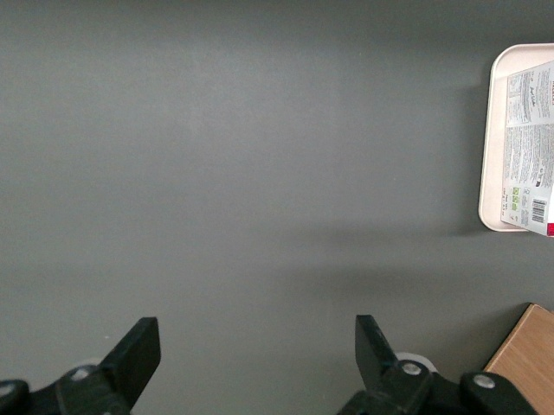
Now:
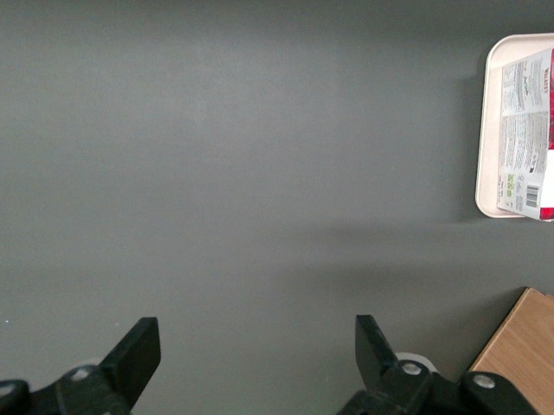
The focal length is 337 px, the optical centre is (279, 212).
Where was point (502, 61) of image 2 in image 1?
[508, 71]
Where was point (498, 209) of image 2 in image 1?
[502, 223]
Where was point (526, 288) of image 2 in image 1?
[531, 304]
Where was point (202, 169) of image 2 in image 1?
[196, 177]
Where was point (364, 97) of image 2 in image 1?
[365, 105]
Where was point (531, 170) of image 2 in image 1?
[537, 184]
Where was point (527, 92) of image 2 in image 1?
[534, 104]
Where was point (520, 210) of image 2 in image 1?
[526, 225]
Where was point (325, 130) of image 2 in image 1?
[324, 139]
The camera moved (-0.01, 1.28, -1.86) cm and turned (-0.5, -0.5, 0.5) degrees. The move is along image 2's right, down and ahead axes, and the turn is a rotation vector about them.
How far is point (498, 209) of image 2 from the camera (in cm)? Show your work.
In image 1: (502, 223)
Lens distortion: small
With the camera's turn undone = (502, 223) rotated by (0.5, 0.5, -0.5) degrees = (506, 218)
Parallax in y = 218 − 209 = 9 px, too small to triangulate
Estimated depth ≈ 52.8 cm
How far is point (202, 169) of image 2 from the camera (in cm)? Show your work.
In image 1: (196, 177)
Lens distortion: small
With the camera's turn undone = (196, 177) rotated by (0.5, 0.5, -0.5) degrees = (199, 175)
Parallax in y = 175 − 169 = 6 px, too small to triangulate
Estimated depth ≈ 53.7 cm
